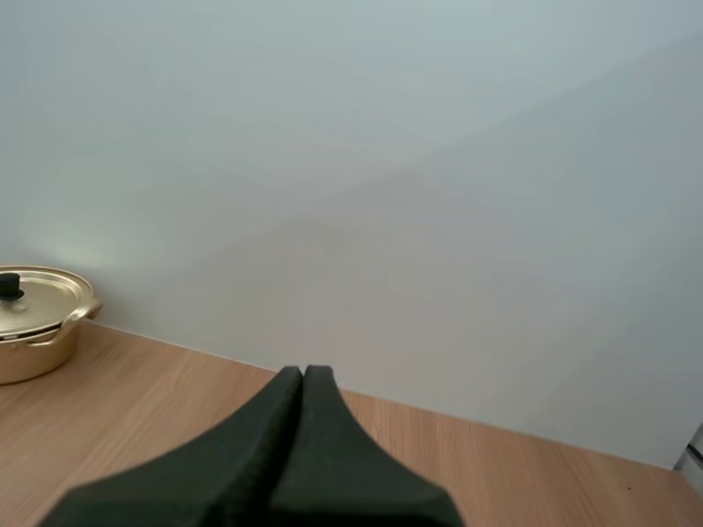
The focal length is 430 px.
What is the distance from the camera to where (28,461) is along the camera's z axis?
38.4cm

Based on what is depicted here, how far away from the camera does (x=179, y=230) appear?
20.68 inches

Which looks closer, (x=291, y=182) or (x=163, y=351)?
(x=291, y=182)

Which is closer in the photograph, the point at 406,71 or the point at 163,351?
the point at 406,71

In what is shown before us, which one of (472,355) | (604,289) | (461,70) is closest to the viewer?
(461,70)

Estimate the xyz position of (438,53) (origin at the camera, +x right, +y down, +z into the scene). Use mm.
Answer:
(84, -213, 418)

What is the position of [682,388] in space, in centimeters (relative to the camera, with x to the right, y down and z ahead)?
(40.2, 14.7, 51.6)

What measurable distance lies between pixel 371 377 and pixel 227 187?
301mm

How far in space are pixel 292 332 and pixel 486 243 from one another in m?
0.265

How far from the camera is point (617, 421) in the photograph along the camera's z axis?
541 millimetres

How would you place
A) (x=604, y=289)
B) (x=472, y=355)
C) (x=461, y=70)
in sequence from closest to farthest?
(x=461, y=70) → (x=604, y=289) → (x=472, y=355)

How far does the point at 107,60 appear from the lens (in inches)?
18.14

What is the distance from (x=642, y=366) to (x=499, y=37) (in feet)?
1.357

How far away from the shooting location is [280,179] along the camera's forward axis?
1.589 ft

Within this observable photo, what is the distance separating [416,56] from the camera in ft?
1.383

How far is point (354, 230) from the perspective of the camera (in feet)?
1.623

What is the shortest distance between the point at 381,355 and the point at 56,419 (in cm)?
36.3

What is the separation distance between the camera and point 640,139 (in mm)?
425

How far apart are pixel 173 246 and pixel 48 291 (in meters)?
0.151

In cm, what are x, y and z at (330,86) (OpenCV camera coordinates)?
(-2.5, -18.9, 44.1)

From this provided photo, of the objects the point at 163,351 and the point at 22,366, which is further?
the point at 163,351

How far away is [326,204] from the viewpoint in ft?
1.601

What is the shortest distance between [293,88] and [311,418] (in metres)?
0.426
